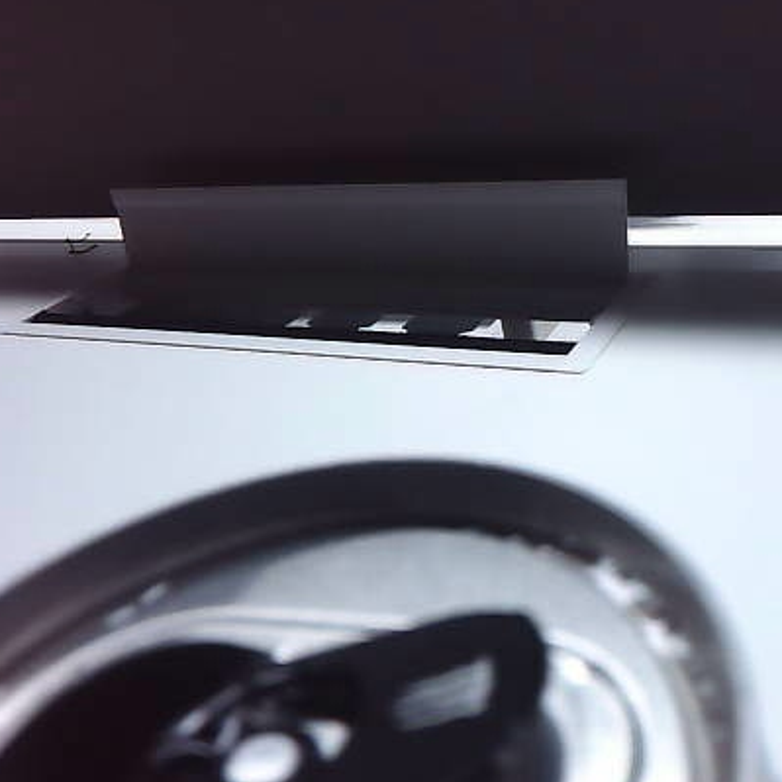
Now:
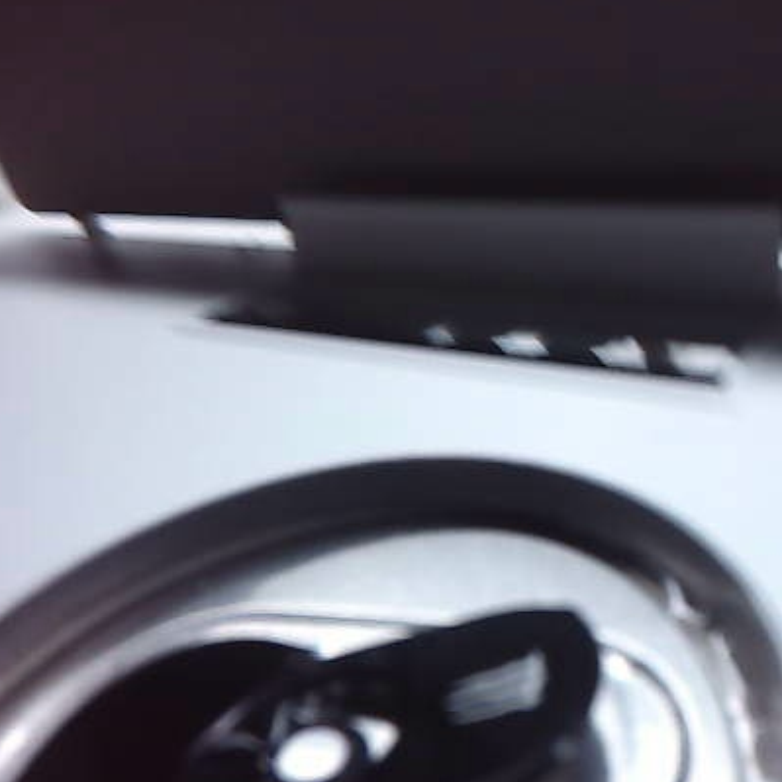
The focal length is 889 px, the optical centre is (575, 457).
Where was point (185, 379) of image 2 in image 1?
[17, 385]
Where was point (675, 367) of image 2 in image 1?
[535, 339]
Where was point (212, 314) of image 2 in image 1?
[45, 315]
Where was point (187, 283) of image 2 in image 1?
[17, 281]
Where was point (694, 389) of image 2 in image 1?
[551, 359]
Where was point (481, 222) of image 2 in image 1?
[326, 204]
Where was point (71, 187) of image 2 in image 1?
out of view
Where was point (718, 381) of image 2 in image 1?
[574, 350]
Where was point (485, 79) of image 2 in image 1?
[317, 56]
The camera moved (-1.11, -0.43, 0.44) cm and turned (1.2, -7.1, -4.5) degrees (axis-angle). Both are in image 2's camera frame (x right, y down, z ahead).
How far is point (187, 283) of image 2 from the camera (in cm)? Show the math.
Match in image 1: (17, 281)
Lens distortion: small
Corrected for the turn = (17, 281) rotated by (-1.2, 7.1, 4.5) degrees = (175, 275)
Shift in x = 175 − 187 = -12 px
Pixels from centre = 175 − 575 = -400 px
Depth = (focal length × move right − pixels from centre × move ahead) ÷ shift = (889 × (-1.11) − (-400) × 0.44) ÷ (-12) = (-986.79 − (-176)) ÷ (-12) = -810.79 ÷ (-12) = 67.6 cm
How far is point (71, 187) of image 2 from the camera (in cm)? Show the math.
Match in image 1: out of view, so can't triangulate
Estimated depth ≈ 78.5 cm
